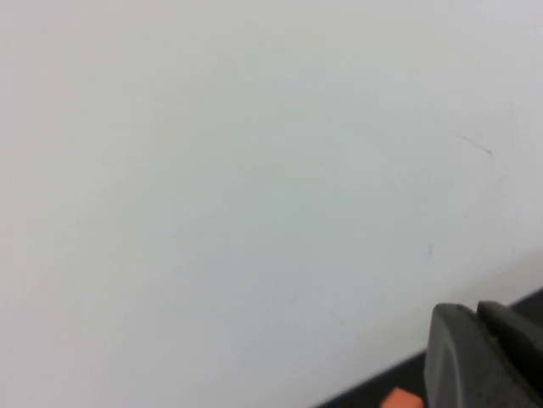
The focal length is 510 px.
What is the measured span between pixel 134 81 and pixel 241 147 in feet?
0.426

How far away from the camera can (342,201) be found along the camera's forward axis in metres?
0.638

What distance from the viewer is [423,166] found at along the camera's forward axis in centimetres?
67.4

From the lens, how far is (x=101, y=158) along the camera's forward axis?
0.507m

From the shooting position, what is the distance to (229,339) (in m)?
0.631

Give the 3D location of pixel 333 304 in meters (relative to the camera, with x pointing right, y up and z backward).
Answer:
(0.080, -0.126, -0.681)

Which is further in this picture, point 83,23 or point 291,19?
point 291,19

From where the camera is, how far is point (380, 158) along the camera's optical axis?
2.106 feet

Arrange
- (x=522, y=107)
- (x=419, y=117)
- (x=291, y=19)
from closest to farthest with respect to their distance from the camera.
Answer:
(x=291, y=19) → (x=419, y=117) → (x=522, y=107)

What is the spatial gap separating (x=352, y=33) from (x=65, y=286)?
1.343 feet

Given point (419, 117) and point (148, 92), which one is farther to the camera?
point (419, 117)

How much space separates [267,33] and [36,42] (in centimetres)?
22.1

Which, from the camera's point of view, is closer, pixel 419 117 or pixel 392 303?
pixel 419 117

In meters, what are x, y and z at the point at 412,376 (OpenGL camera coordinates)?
(0.194, -0.234, -0.726)

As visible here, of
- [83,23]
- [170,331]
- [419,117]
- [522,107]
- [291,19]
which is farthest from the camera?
[522,107]

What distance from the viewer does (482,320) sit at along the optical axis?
105 millimetres

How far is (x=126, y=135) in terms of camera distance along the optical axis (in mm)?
511

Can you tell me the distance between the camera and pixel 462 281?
0.766 m

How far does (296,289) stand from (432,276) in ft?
0.710

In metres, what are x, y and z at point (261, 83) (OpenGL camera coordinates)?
(-0.012, 0.134, -0.551)

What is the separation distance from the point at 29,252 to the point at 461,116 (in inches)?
21.10

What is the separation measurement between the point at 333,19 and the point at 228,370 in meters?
0.431

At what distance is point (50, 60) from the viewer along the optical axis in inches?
18.34
